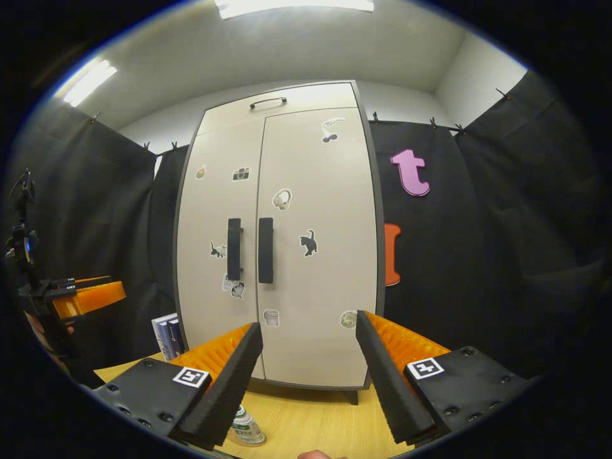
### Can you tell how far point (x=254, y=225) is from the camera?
Looks like 0.476 m.

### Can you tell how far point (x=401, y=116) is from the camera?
Looks like 1.398 m.

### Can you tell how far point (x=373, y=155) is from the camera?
Looks like 0.445 m.

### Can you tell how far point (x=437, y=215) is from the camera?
Looks like 0.868 m.

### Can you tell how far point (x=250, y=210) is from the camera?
Looks like 0.484 m.

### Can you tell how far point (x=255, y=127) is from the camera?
Looks like 0.527 m.

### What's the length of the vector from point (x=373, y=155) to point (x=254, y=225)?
approx 0.348 m

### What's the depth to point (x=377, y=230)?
I'd say 0.417 m.

